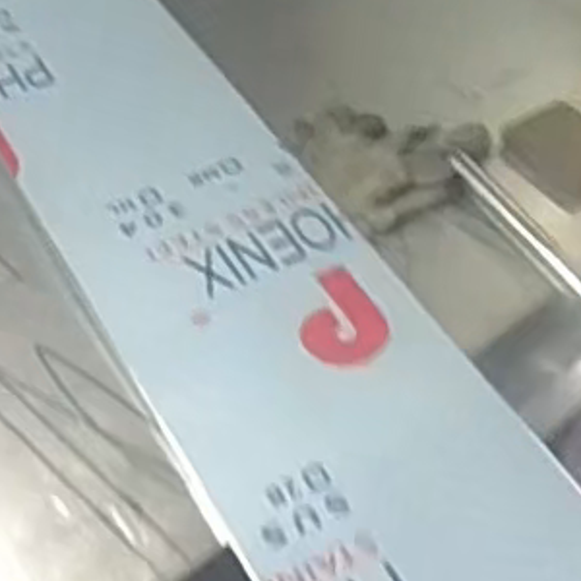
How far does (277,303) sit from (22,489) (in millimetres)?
236

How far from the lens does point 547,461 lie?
72.3 cm

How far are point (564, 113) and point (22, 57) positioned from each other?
49.9cm

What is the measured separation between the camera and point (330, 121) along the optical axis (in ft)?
3.33

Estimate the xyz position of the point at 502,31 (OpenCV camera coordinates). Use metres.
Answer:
(0.220, -0.265, 1.193)

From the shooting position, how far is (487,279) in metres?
0.92

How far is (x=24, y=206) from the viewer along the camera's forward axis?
0.94 metres

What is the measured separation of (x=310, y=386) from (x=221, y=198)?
0.20 metres

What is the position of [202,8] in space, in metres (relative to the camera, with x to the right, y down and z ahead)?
(-0.094, -0.296, 1.216)

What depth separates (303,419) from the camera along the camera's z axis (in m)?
0.77

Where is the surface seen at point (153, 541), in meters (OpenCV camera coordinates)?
(-0.089, 0.164, 0.711)

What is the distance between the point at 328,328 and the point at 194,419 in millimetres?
123

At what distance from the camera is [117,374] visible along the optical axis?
810 millimetres

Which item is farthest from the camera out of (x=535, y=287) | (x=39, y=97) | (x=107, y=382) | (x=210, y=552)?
(x=39, y=97)

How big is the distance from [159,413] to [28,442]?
9.5cm

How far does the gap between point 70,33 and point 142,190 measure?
225mm

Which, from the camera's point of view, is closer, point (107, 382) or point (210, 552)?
point (210, 552)

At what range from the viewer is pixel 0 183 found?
95.4cm

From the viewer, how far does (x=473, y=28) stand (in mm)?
1205

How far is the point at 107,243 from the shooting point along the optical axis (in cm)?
89.5

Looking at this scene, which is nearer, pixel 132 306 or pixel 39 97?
pixel 132 306

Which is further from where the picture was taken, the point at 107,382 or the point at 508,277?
the point at 508,277

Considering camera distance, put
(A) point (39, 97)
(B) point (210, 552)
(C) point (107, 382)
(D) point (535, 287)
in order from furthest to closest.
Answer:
1. (A) point (39, 97)
2. (D) point (535, 287)
3. (C) point (107, 382)
4. (B) point (210, 552)
